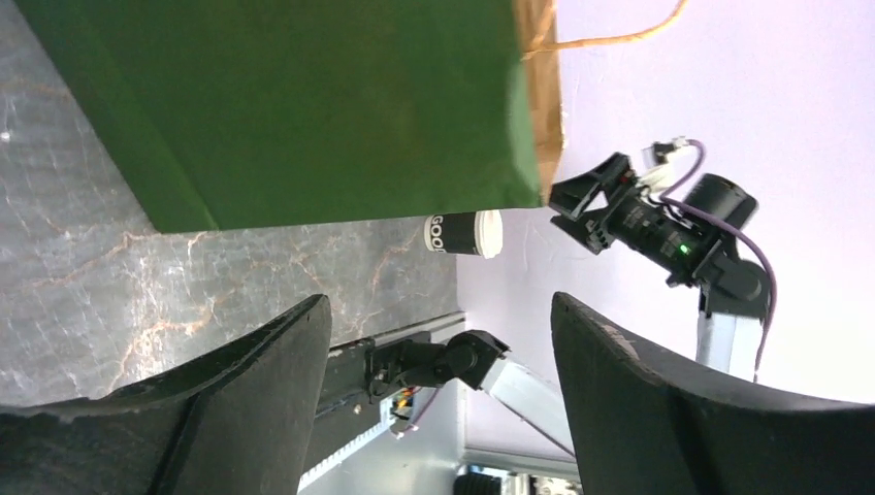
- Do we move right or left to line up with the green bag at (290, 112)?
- left
